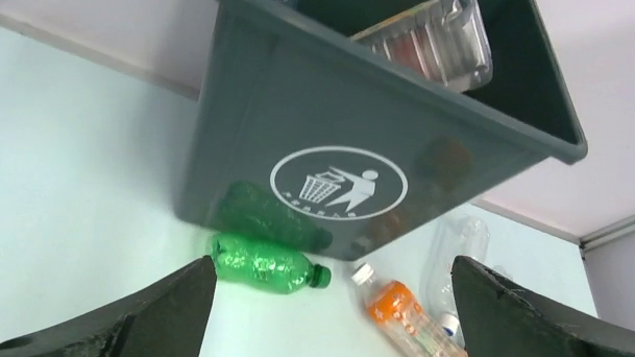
**Question:** After the wrist spins the camera half a turn around its viewing axis, where would the orange bottle @ x=394, y=309 be relative to the green bottle @ x=274, y=267: left or right? Return JSON.
**Answer:** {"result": "left"}

**Question:** Suppose the picture is spun 180°: on which side of the green bottle @ x=274, y=267 does the orange bottle @ x=394, y=309 land, left or right? Return JSON.
**Answer:** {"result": "left"}

